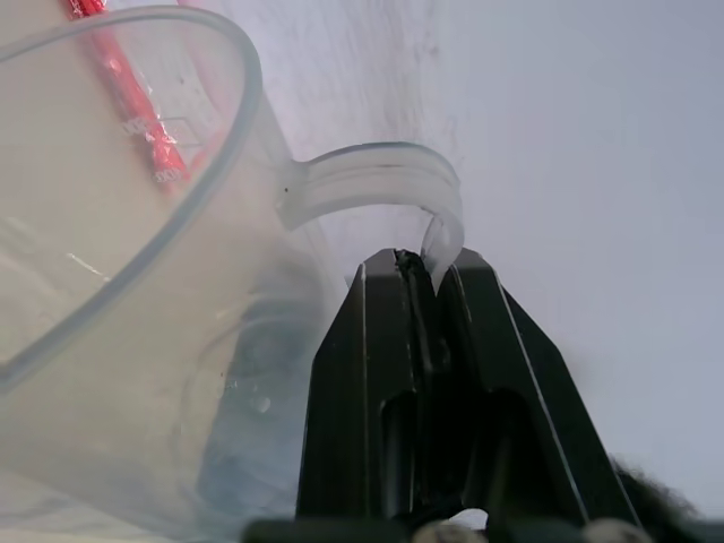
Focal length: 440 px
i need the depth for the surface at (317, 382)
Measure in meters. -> about 0.062 m
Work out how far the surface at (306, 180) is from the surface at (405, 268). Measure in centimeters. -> about 2.2 cm
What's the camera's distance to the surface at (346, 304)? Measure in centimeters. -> about 6.8 cm
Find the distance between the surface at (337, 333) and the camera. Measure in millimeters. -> about 65 mm
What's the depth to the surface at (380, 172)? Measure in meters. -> about 0.074 m
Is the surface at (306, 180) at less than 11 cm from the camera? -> yes
